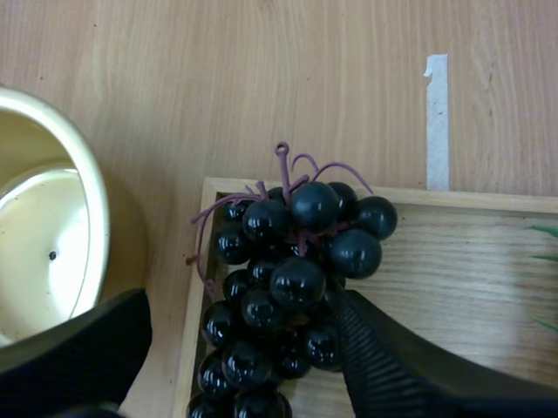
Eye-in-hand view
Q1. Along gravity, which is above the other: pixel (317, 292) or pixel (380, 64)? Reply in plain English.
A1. It's pixel (317, 292).

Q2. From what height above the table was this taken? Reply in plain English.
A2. It's 7.8 inches up.

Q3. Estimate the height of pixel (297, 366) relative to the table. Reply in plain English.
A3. Its height is 1.6 inches.

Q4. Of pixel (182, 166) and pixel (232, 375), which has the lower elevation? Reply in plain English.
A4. Pixel (182, 166) is lower.

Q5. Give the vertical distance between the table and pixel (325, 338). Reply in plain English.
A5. It's 2.3 inches up.

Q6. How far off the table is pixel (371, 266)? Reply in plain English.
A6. It's 2.2 inches up.

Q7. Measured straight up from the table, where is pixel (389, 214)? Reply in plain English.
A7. It's 1.9 inches up.

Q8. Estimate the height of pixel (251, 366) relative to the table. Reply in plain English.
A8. It's 2.3 inches up.

